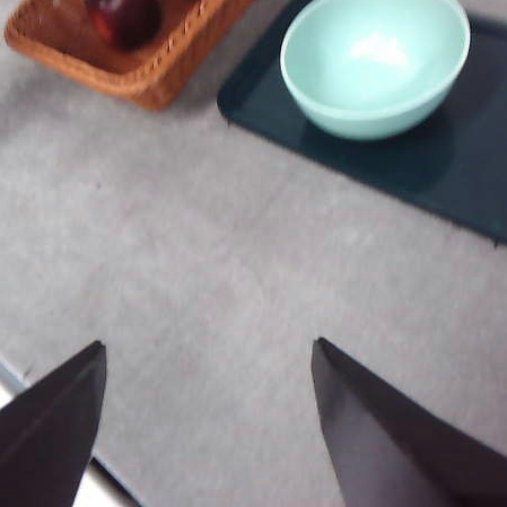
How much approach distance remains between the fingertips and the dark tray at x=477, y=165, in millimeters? approximately 230 mm
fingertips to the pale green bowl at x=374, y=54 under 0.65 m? yes
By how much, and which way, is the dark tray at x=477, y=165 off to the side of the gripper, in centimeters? 18.0 cm right
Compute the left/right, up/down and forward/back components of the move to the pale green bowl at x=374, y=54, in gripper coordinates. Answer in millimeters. 130 mm right / 59 mm up / 315 mm forward
